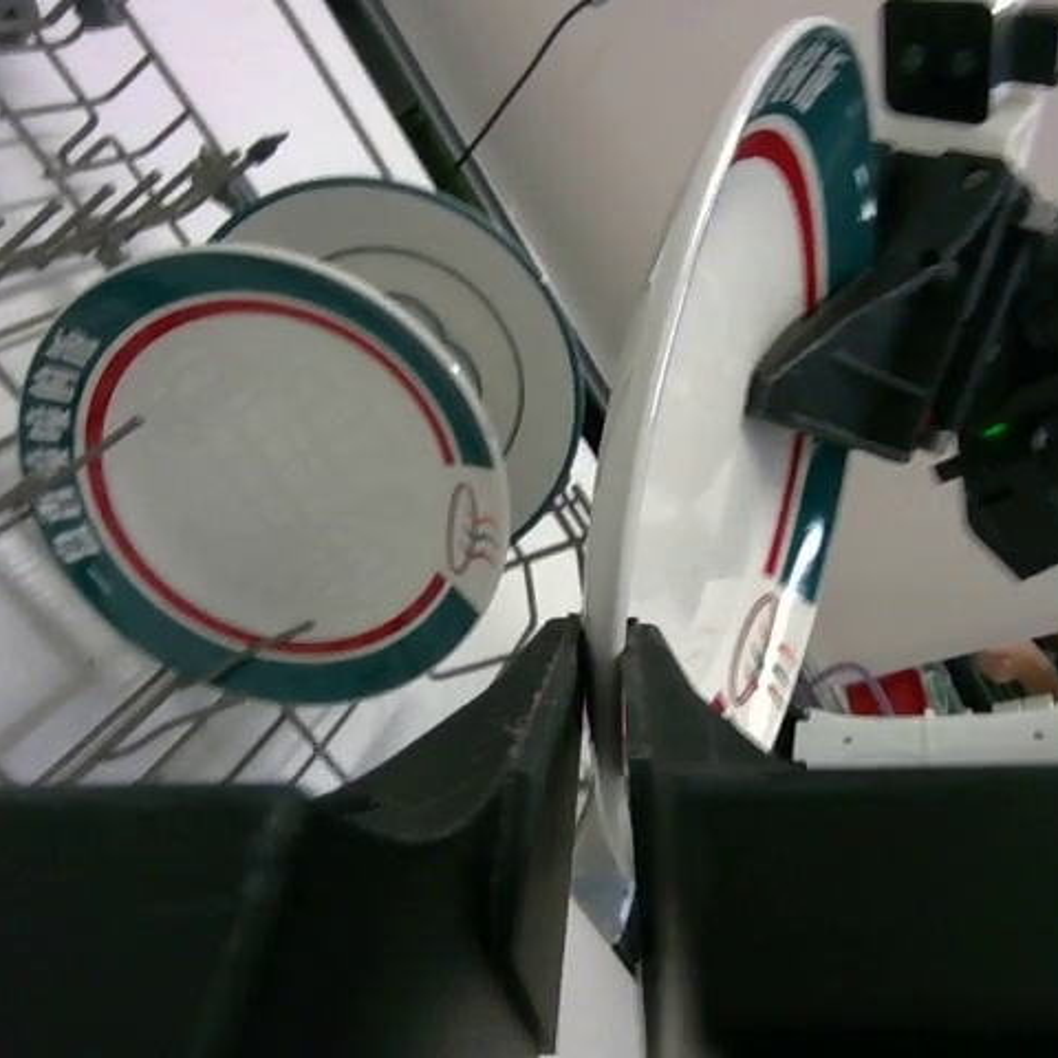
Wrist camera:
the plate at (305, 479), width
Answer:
That'd be about 18.0 cm.
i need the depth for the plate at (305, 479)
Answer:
Roughly 36.3 cm.
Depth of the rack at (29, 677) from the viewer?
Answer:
36.8 cm from the camera.
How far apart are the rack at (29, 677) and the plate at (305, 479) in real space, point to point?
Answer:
Looks like 14.9 cm.
